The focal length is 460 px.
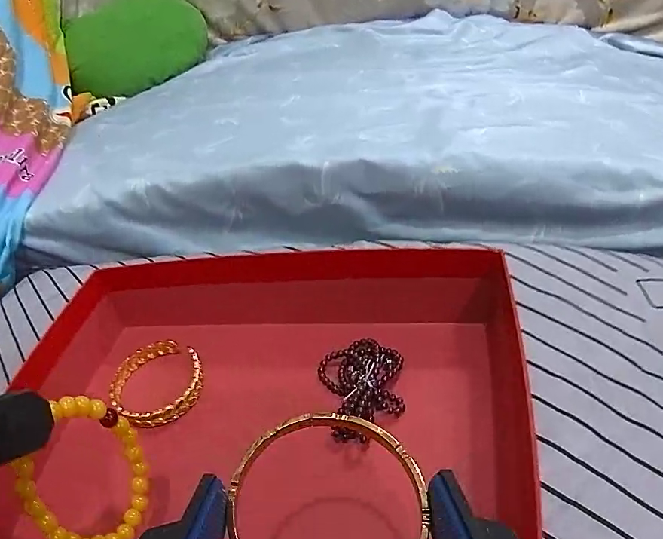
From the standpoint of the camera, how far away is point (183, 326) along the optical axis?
281mm

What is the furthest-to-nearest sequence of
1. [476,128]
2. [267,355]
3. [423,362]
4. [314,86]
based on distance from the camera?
[314,86], [476,128], [267,355], [423,362]

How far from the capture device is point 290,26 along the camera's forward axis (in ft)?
3.414

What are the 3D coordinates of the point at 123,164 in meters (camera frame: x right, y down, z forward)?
(-0.229, -0.127, 0.481)

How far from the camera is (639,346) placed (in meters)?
0.213

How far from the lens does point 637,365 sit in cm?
20.3

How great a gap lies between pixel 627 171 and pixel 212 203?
361mm

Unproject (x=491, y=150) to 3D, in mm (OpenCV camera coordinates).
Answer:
(130, -103, 365)

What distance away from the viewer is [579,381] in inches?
7.93

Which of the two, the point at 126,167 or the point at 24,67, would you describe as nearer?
the point at 126,167

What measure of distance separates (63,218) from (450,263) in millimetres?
405

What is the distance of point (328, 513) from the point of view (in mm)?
169

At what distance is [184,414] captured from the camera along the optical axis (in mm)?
223

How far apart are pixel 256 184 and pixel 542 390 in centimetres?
28.4

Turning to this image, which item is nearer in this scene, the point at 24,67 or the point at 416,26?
the point at 24,67

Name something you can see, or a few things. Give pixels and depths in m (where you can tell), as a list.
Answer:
- gold open cuff bracelet (160, 384)
- yellow bead bracelet (84, 534)
- blue pillow (438, 150): 0.373 m
- red tray (521, 390): 0.152 m
- dark red bead string (362, 384)

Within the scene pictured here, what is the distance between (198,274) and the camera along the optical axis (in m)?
0.258

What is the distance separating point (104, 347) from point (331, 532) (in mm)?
192
